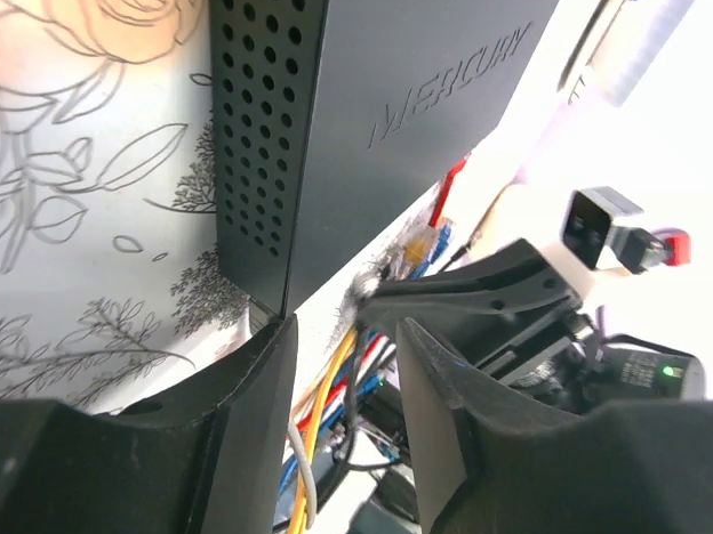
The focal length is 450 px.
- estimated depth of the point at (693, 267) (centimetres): 64.0
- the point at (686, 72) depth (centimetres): 59.2
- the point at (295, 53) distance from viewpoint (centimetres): 7.2
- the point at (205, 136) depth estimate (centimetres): 9.4
